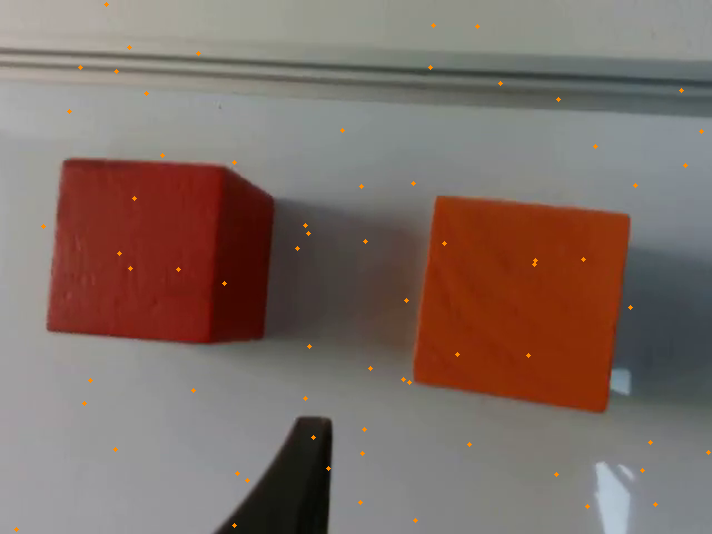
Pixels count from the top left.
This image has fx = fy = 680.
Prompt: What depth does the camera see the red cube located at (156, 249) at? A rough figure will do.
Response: I'd say 0.19 meters.

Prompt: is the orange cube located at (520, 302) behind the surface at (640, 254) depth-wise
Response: No.

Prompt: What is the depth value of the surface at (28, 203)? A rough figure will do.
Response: 0.26 meters or so.

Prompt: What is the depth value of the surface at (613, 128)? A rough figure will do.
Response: Its depth is about 0.22 meters.

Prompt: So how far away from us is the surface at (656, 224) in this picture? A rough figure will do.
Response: Estimated at 0.22 meters.

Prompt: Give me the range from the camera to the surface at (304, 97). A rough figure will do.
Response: Maybe 0.24 meters.

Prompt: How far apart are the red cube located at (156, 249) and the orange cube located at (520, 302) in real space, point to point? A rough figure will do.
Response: 0.10 meters or so.

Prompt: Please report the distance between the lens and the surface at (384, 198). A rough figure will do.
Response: Estimated at 0.24 meters.

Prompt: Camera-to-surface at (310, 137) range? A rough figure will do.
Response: Maybe 0.24 meters.

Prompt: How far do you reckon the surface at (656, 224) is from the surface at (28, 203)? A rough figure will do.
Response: I'd say 0.23 meters.

